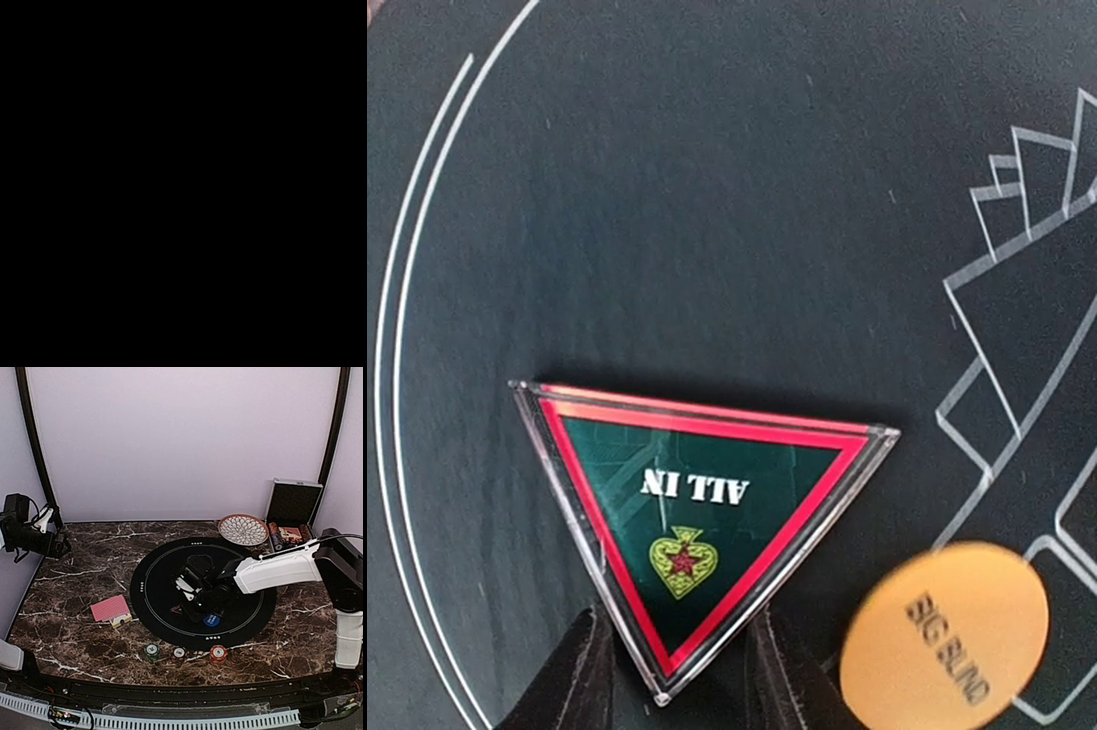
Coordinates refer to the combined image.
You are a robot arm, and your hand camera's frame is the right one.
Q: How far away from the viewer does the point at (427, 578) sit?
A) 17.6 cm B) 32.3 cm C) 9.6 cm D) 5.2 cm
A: C
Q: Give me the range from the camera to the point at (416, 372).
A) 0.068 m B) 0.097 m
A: B
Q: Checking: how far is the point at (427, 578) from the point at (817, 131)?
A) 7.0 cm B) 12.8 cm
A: B
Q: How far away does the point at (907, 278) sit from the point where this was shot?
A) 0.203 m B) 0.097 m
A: B
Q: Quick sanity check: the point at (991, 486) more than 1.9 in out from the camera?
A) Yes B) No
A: A
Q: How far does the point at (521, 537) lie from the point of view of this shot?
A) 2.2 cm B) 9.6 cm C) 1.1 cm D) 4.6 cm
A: B
